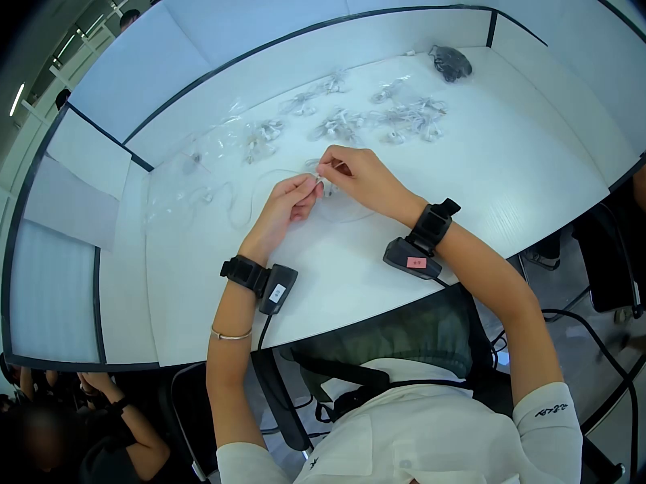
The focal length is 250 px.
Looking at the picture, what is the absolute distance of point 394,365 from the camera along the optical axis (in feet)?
1.152

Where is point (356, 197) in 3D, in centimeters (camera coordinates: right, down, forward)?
(3.9, -5.3, 28.9)

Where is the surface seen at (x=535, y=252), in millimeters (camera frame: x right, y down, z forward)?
(775, 42, 661)

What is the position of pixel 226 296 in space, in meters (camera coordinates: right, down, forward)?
(-0.129, 0.072, 0.307)

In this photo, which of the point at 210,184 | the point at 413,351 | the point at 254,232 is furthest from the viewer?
the point at 210,184

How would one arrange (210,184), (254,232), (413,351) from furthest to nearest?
(210,184) > (413,351) > (254,232)

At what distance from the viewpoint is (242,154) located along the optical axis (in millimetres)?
428

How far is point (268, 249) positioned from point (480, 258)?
26.2cm

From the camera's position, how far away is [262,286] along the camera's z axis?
1.030ft

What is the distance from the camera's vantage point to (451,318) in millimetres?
392

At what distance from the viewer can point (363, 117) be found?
15.34 inches

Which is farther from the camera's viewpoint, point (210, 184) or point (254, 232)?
point (210, 184)

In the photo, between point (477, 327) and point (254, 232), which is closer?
point (254, 232)

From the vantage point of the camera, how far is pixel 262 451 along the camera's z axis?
0.646 ft

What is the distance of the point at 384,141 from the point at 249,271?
28.5 cm

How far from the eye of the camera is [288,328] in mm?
327

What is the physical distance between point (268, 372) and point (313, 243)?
23.8cm

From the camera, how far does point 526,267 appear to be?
28.24 inches

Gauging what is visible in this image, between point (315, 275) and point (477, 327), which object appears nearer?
point (315, 275)

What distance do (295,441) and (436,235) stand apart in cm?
42.0

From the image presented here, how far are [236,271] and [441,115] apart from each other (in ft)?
1.341

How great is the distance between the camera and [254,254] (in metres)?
0.310

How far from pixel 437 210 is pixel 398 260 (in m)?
0.074
